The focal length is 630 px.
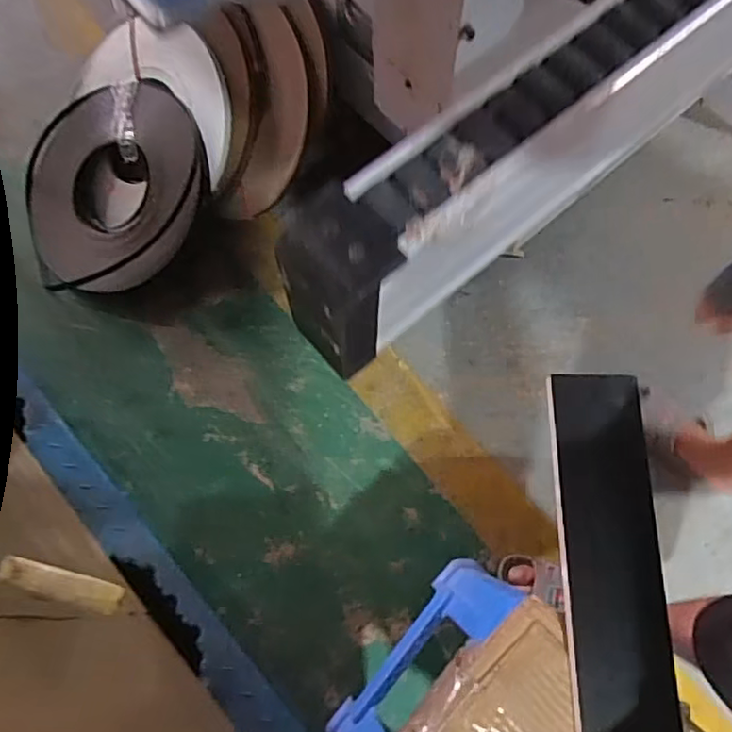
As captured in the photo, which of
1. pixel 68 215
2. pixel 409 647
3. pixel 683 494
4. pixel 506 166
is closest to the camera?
pixel 506 166

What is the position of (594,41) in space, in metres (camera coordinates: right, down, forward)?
(0.101, -0.144, 0.280)

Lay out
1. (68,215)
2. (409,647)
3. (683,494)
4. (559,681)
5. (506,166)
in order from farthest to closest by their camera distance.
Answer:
(68,215) > (683,494) > (409,647) > (559,681) > (506,166)

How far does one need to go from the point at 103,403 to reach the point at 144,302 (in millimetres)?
196

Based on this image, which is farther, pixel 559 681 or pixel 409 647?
pixel 409 647

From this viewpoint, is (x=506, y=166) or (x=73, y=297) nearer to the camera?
(x=506, y=166)

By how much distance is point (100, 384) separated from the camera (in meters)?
1.14

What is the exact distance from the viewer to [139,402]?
44.44 inches

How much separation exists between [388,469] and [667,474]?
18.82 inches

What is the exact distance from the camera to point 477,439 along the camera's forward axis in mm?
1114

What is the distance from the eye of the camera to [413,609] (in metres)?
1.02

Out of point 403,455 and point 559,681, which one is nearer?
point 559,681

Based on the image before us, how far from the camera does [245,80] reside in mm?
1070

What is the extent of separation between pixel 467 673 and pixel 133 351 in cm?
84.2

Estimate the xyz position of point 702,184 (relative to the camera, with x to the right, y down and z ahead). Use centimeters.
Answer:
(67.5, -36.5, 126.9)

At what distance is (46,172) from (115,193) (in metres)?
0.16

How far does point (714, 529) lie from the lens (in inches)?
41.98

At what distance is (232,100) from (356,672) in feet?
3.17

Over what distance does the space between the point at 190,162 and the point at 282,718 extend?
0.90 metres

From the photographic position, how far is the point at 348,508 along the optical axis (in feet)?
3.52

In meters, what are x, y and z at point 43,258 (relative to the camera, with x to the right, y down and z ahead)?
(-0.599, -0.199, 1.176)

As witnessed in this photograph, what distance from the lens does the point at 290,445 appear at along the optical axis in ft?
3.62

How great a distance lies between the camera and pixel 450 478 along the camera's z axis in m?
1.09
